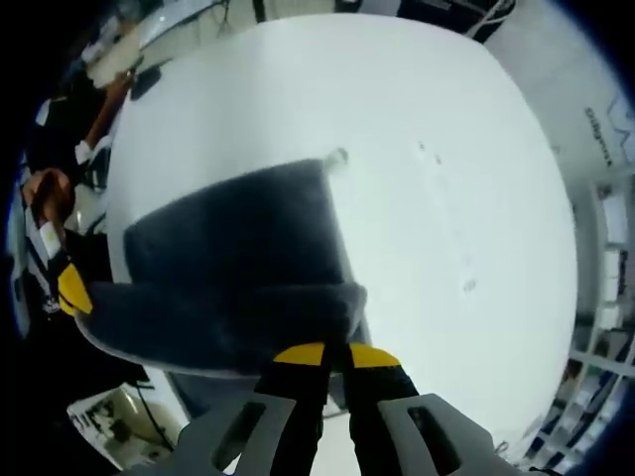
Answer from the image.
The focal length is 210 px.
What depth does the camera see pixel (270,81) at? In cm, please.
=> around 25 centimeters
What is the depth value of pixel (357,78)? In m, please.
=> around 0.27 meters
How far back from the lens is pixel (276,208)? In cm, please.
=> around 24 centimeters
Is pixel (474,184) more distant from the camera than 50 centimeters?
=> nope
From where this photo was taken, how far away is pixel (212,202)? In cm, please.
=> around 24 centimeters
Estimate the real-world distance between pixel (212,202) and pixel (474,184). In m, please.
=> around 0.40 meters
